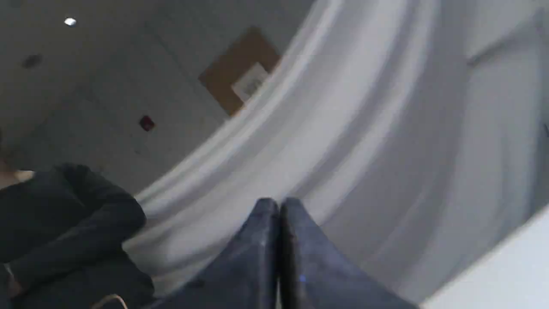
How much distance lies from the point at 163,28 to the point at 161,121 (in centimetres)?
102.7

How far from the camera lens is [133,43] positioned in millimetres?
4283

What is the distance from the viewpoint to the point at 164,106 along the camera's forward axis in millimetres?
4204

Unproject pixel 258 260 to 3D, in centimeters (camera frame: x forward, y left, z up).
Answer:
(7.9, 0.3, -2.4)

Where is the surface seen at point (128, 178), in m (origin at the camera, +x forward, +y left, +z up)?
(4.208, 1.603, -0.355)

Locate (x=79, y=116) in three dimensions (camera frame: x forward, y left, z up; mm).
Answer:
(4333, 2200, 324)

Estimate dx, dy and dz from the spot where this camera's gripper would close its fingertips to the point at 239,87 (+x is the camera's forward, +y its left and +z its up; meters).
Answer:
(3.984, 0.384, 0.652)

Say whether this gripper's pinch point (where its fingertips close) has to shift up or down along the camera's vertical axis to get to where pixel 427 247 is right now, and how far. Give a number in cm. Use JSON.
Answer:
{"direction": "down", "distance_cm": 13.5}

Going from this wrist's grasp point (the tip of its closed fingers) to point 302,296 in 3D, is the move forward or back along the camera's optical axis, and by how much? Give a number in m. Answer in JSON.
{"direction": "back", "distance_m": 0.056}

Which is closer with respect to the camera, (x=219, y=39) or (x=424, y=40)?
(x=424, y=40)

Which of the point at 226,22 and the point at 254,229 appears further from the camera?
the point at 226,22

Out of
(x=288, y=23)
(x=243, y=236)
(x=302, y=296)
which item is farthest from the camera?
(x=288, y=23)

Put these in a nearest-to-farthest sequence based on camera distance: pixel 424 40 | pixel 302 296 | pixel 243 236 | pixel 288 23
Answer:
pixel 302 296
pixel 243 236
pixel 424 40
pixel 288 23

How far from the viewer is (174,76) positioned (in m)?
4.206

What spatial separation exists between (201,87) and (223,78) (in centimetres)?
25.9

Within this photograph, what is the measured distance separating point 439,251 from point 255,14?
387.5 centimetres

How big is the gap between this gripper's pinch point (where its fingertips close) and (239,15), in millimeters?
4282

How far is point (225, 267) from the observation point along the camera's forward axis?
7.6 centimetres

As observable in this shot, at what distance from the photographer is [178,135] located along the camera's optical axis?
163.94 inches

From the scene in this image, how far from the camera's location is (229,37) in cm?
414.7

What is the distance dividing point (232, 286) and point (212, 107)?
4.149 metres

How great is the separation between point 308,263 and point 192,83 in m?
4.258

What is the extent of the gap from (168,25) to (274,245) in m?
4.508

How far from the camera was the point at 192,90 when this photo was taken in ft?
13.696

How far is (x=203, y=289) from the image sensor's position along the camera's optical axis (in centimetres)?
6.6

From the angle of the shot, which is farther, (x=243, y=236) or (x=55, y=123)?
(x=55, y=123)

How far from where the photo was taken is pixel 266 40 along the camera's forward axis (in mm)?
4086
